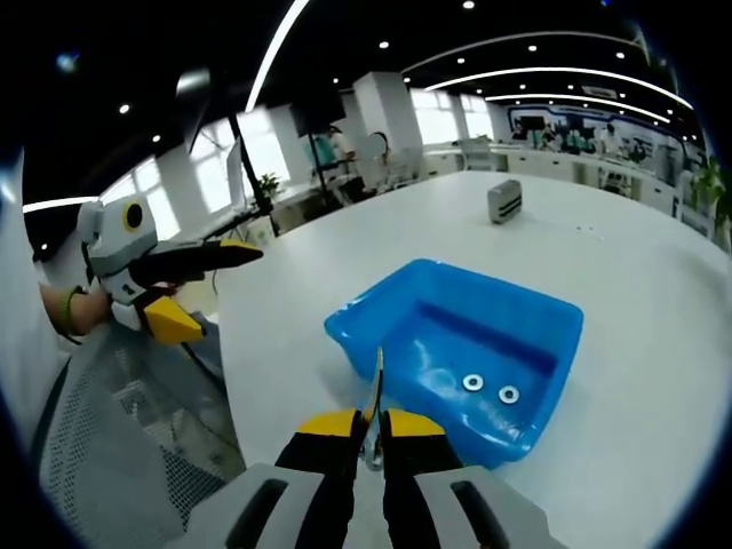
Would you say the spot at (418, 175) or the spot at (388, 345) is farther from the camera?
the spot at (418, 175)
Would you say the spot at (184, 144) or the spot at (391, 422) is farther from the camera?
the spot at (184, 144)
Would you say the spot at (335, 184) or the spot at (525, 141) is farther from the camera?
the spot at (525, 141)
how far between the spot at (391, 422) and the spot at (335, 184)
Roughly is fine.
2.2 m
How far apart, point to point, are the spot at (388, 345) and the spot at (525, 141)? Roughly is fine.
5.7 m
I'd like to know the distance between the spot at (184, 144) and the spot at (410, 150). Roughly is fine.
3.5 m
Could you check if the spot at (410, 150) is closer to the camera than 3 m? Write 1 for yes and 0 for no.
1
